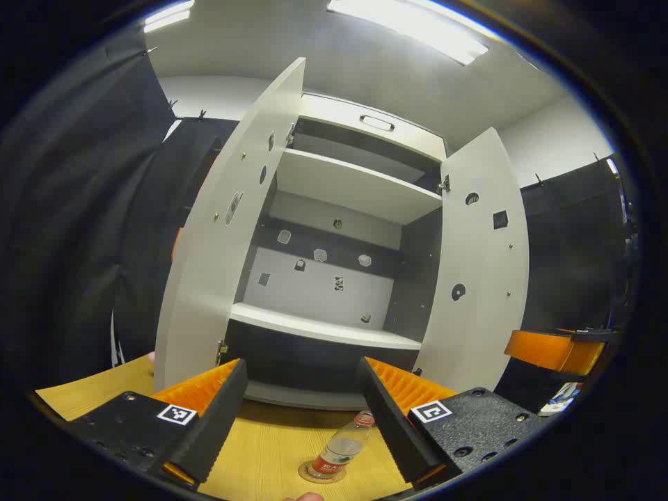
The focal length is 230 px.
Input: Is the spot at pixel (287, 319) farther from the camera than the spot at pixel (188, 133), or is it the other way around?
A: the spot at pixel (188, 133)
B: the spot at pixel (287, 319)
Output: A: the spot at pixel (188, 133)
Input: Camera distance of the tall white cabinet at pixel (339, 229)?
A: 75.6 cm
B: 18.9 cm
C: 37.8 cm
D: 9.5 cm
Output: A: 75.6 cm
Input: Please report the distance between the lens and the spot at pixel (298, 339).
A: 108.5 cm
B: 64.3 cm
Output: B: 64.3 cm
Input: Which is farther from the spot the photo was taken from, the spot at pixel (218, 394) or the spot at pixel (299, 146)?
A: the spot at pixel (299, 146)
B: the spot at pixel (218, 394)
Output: A: the spot at pixel (299, 146)
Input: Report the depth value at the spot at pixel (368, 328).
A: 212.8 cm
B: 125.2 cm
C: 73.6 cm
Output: C: 73.6 cm
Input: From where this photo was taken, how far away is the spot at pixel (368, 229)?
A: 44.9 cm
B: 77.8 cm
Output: B: 77.8 cm
